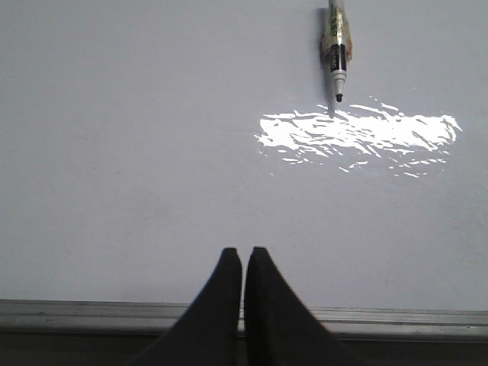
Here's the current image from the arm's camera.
Query: Stitching this image onto the left end of a panorama, would the board @ (138, 152) sit nearer the stitch line than the far edge?
Result: no
Query: Do you disagree or agree: the gripper isn't to the right of the uncapped black marker @ (337, 54) in the wrist camera image.
Result: agree
Query: If a vertical line through the gripper splits the frame and I delete the piece lacking the uncapped black marker @ (337, 54), is it the right or left piece that gets deleted?
Result: left
